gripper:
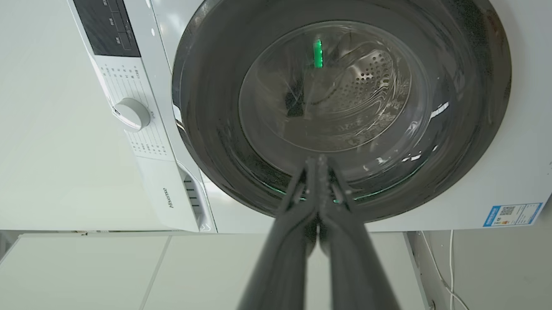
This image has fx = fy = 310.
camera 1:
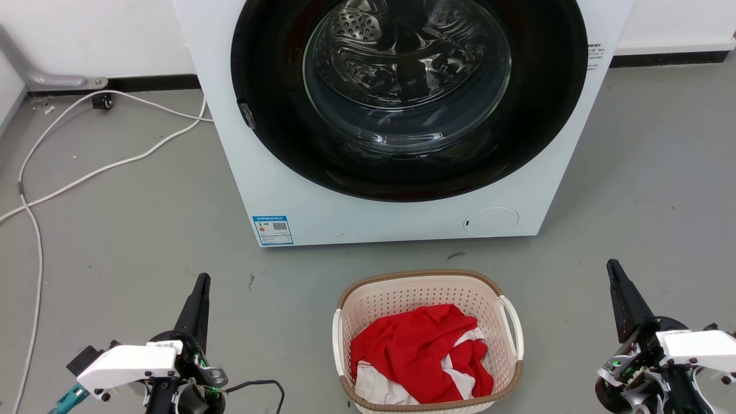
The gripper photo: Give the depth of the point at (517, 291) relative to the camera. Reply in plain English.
About 72.5 centimeters.
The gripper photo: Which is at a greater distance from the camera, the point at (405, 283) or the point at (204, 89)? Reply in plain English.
It's the point at (405, 283).
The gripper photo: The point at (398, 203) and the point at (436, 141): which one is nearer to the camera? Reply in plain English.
The point at (436, 141), it seems.
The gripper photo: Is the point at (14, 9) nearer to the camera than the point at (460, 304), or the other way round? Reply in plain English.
The point at (14, 9) is closer.
